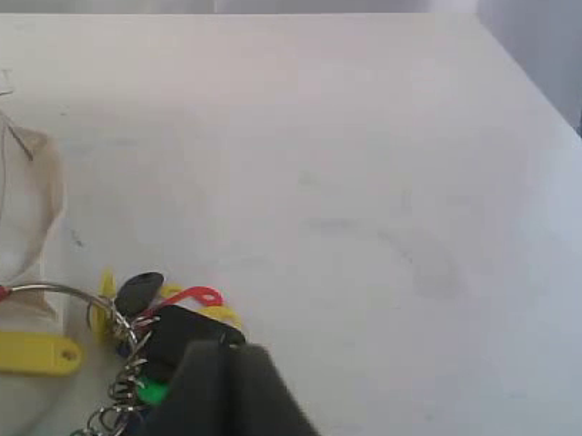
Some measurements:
Q: What's the camera's distance to the spot at pixel (103, 254)?
A) 26.7 centimeters
B) 61.0 centimeters
C) 92.2 centimeters
D) 40.3 centimeters
A: D
Q: How much extra depth does the spot at pixel (53, 33) have over the spot at pixel (410, 416)?
A) 49.7 centimeters
B) 34.4 centimeters
A: B
Q: So how far away from us is the spot at pixel (33, 234) in this picture?
A) 36.9 centimeters
B) 74.5 centimeters
A: A
Q: depth of the spot at pixel (447, 401)
A) 4.7 centimeters
B) 33.4 centimeters
C) 9.1 centimeters
D) 17.4 centimeters
A: B
Q: Which is closest to the camera between the spot at pixel (440, 200) and the spot at pixel (452, 418)?
A) the spot at pixel (452, 418)
B) the spot at pixel (440, 200)
A: A
Q: How far apart, point to point, are the spot at pixel (53, 33) and the spot at pixel (447, 401)?
A) 108.7 centimeters
B) 52.3 centimeters
C) 225.9 centimeters
D) 25.2 centimeters
A: B
